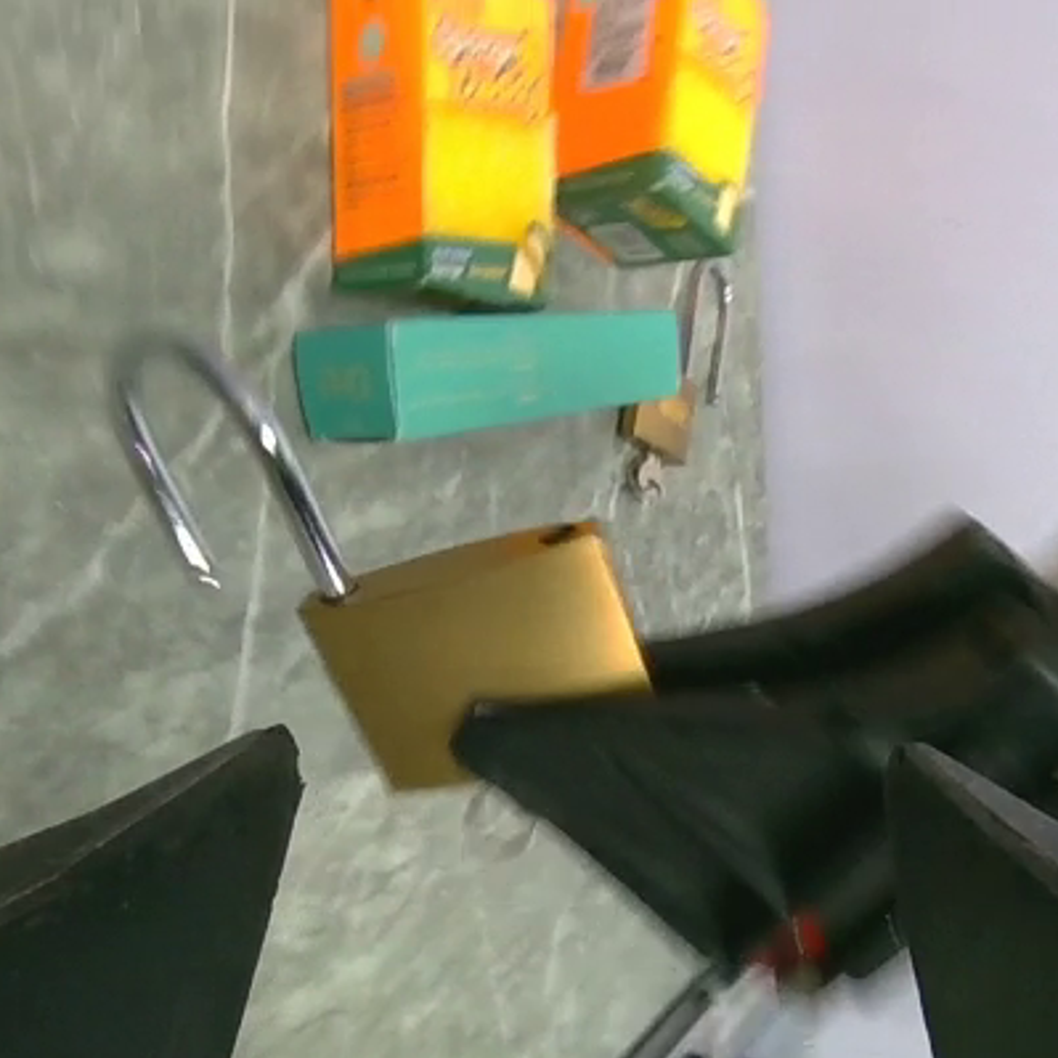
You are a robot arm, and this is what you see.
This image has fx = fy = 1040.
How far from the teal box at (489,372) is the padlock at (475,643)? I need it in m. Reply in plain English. The actual distance between the padlock at (475,643) and the teal box at (489,372) is close to 0.198 meters.
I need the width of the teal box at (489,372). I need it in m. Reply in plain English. From the image, the width of the teal box at (489,372) is estimated at 0.040 meters.
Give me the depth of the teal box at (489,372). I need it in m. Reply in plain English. The teal box at (489,372) is at a depth of 0.384 meters.
